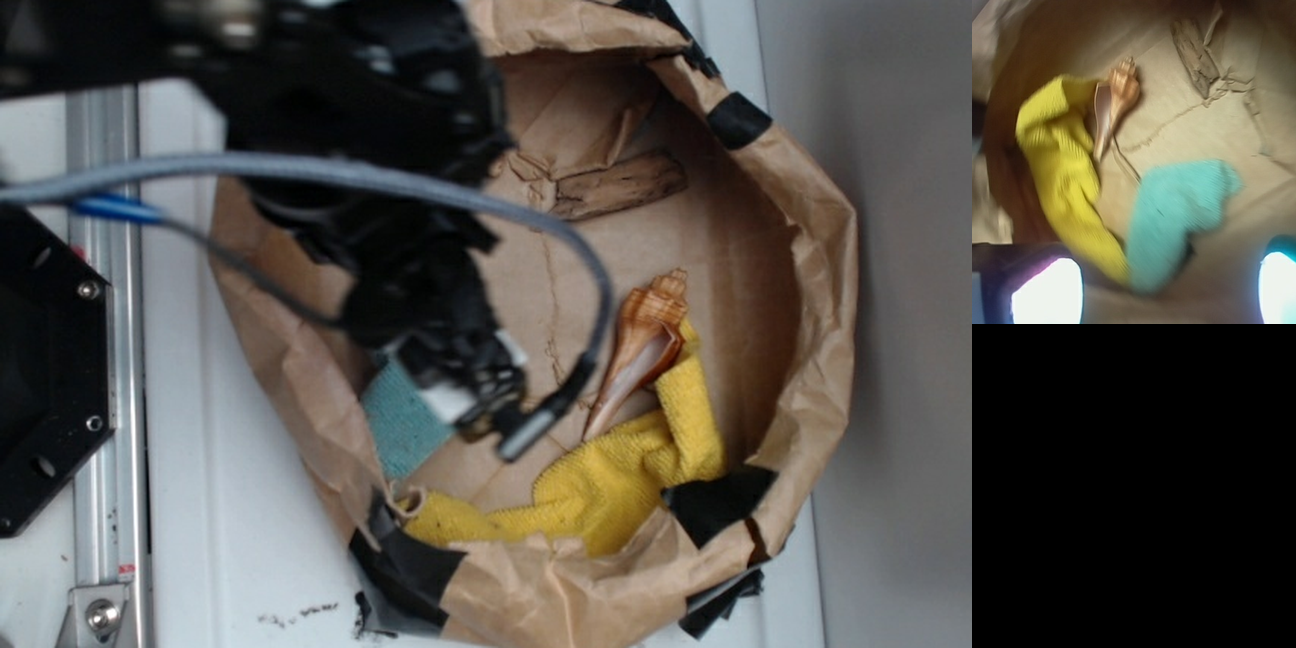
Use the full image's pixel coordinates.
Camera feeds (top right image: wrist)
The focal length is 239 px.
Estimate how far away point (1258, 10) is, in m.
0.177
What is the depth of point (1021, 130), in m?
0.157
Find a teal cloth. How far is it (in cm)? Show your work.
Pixel: (1178, 211)
Edges: (1127, 262), (1216, 159)
Apparent span = √((1216 - 1127)² + (262 - 159)²) = 136 px
Real span ≈ 10.8 cm
Distance from the camera = focal length · real span / apparent span = 239 · 10.8 / 136 = 19.0 cm
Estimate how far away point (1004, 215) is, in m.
0.131
